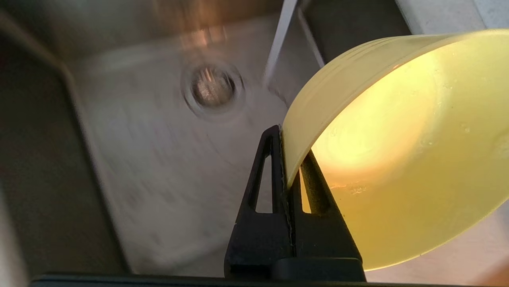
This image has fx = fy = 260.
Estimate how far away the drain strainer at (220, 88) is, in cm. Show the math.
Actual span ≈ 12.2 cm
Edges: (183, 92), (243, 86)
Apparent span = sqrt((243 - 183)^2 + (92 - 86)^2) = 60 px
Distance = focal length * actual span / apparent span = 260 * 12.2 / 60 = 52.9 cm
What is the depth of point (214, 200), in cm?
47.1
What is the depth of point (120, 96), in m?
0.480
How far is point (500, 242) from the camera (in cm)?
32.5
